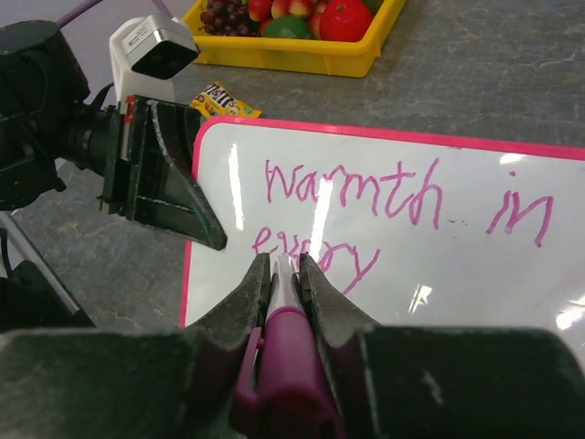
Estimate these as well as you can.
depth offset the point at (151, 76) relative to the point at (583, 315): 11 cm
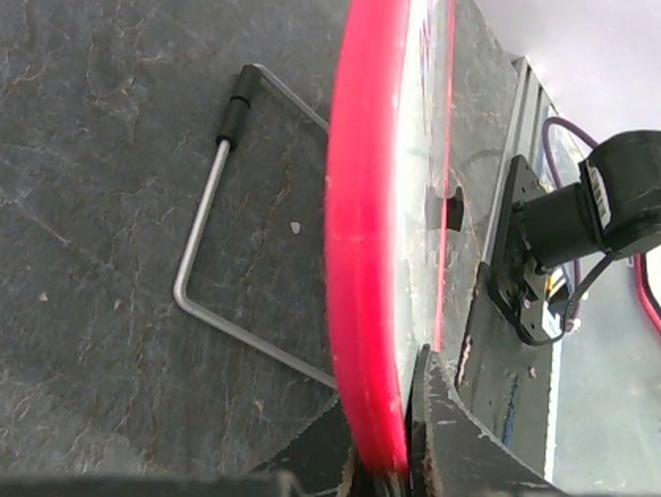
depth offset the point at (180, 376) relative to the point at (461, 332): -17 cm
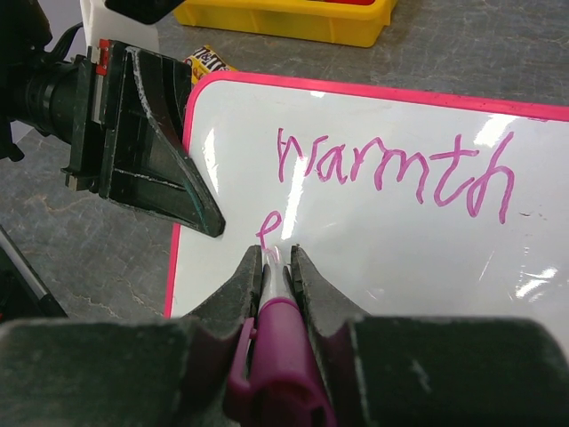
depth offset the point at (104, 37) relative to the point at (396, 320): 17 cm
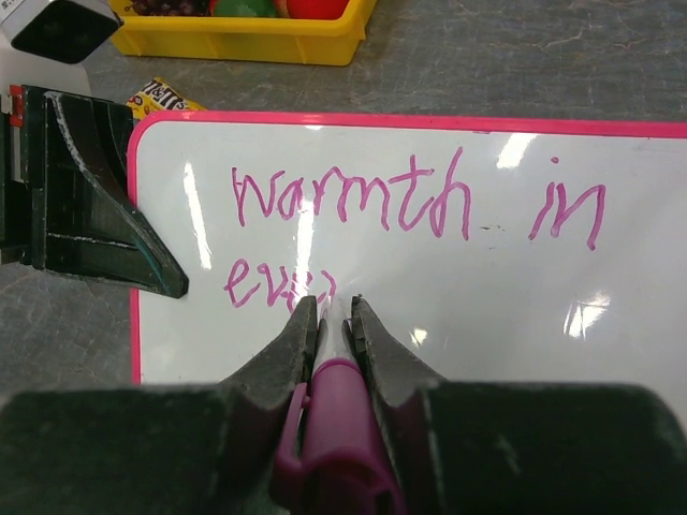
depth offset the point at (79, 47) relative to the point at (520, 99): -18 cm
